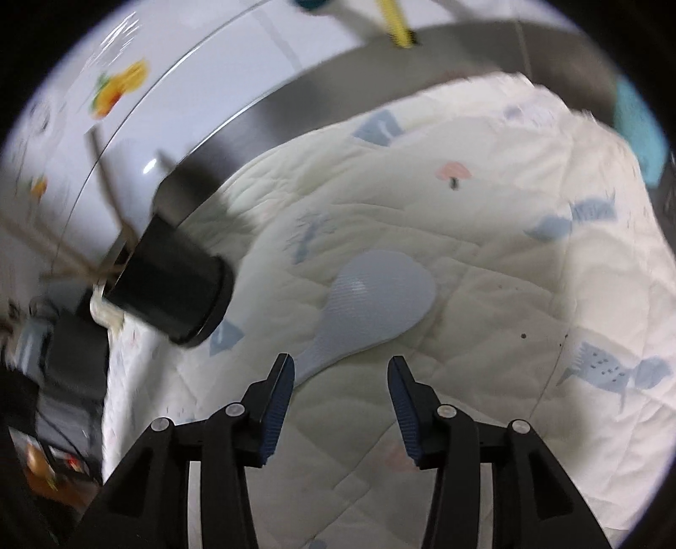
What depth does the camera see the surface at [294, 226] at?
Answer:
Somewhere near 245 mm.
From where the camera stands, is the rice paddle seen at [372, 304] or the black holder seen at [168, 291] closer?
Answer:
The rice paddle sits closer.
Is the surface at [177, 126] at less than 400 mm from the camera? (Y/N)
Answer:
Y
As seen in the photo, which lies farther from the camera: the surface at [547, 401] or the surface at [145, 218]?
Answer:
The surface at [145, 218] is further.
